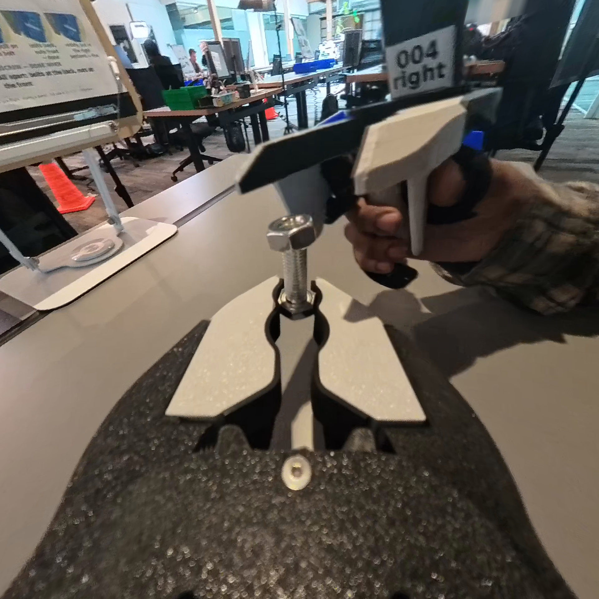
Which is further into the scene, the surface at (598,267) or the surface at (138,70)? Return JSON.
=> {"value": "surface at (138,70)"}
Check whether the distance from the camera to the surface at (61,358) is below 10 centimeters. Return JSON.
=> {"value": false}
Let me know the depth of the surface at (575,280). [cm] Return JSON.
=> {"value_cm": 19.3}
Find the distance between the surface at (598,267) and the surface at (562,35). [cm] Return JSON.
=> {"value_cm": 179.0}
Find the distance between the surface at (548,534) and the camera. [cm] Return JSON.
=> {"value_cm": 14.0}
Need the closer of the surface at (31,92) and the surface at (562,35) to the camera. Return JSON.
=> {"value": "surface at (31,92)"}
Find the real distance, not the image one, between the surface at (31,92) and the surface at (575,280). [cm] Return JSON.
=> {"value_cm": 56.4}
